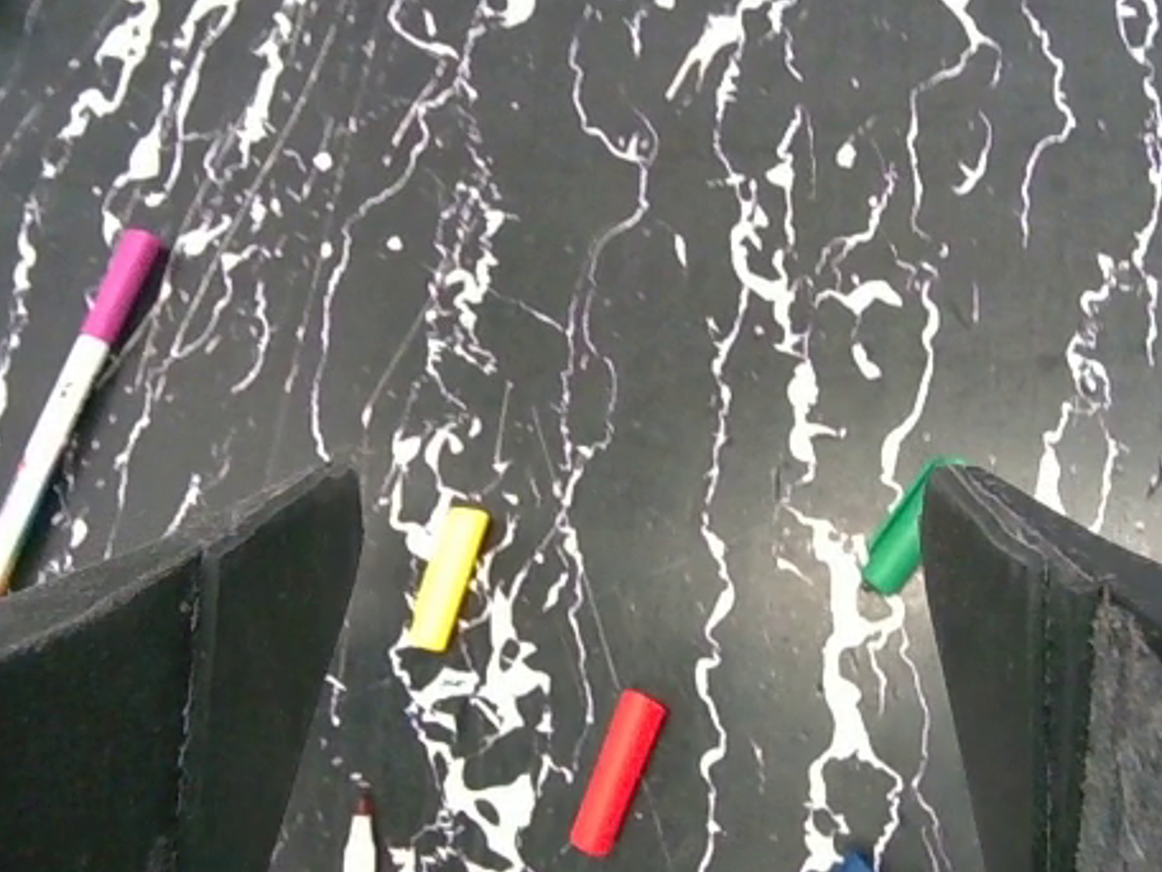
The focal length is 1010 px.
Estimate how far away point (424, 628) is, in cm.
29.1
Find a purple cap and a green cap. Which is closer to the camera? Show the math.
Purple cap: at (138, 248), depth ≈ 35.8 cm
Green cap: at (898, 554), depth ≈ 26.4 cm
Depths: 26.4 < 35.8
Closer: green cap
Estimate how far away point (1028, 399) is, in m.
0.278
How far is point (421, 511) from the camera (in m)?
0.311
